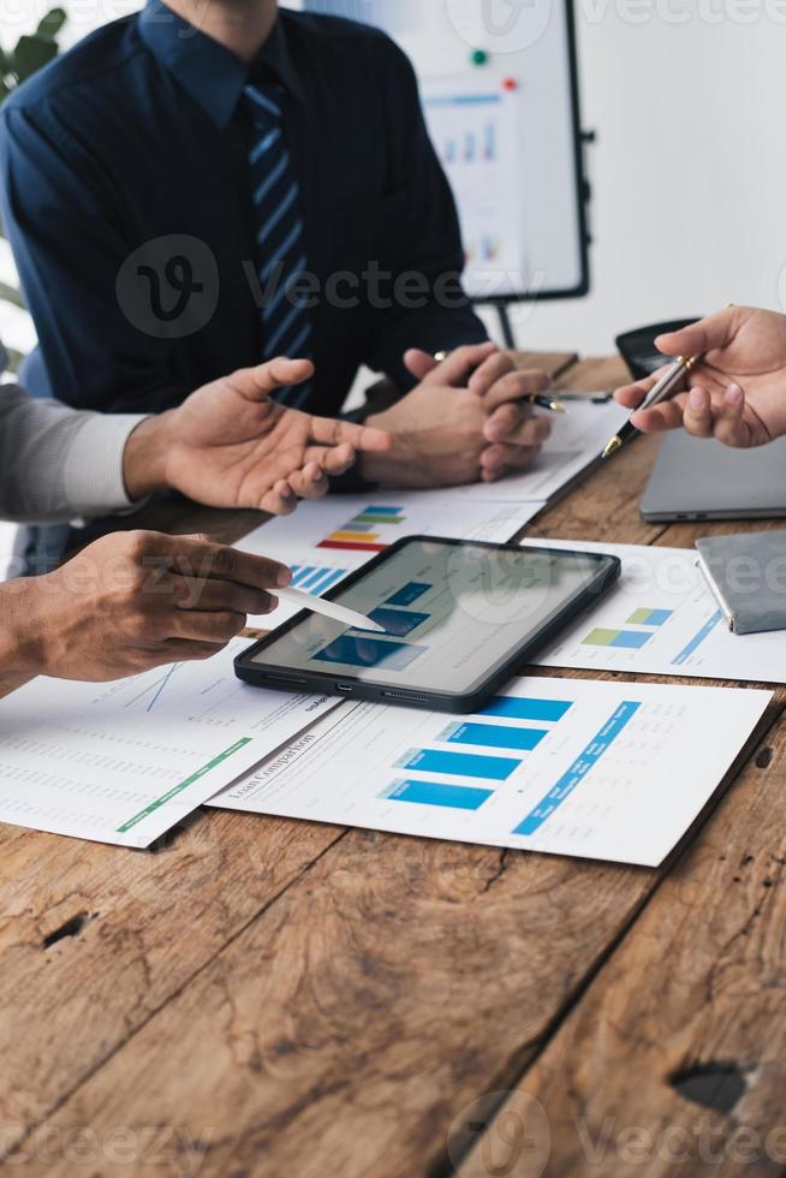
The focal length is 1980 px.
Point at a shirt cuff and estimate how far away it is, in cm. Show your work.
Location: (100, 465)
Edge pixels: (89, 515), (111, 414)
Apparent size = sqrt((111 - 89)^2 + (515 - 414)^2) = 103 px
Physical size ≈ 7.4 cm
Distance from the camera = focal length * physical size / apparent size = 1980 * 7.4 / 103 = 142.3 cm
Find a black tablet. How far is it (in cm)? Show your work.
Location: (433, 623)
Edge pixels: (242, 677), (617, 572)
Apparent size = sqrt((617 - 242)^2 + (677 - 572)^2) = 389 px
Physical size ≈ 22.5 cm
Distance from the camera = focal length * physical size / apparent size = 1980 * 22.5 / 389 = 114.5 cm
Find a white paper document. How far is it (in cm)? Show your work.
Location: (518, 769)
Edge pixels: (210, 803), (739, 750)
Apparent size = sqrt((739 - 210)^2 + (803 - 750)^2) = 532 px
Physical size ≈ 27.6 cm
Distance from the camera = focal length * physical size / apparent size = 1980 * 27.6 / 532 = 102.7 cm
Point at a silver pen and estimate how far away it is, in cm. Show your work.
Location: (327, 610)
Edge pixels: (272, 589), (386, 631)
Apparent size = sqrt((386 - 272)^2 + (631 - 589)^2) = 121 px
Physical size ≈ 7.0 cm
Distance from the camera = focal length * physical size / apparent size = 1980 * 7.0 / 121 = 114.5 cm
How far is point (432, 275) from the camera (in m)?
1.751
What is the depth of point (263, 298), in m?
1.640
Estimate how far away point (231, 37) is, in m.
1.596
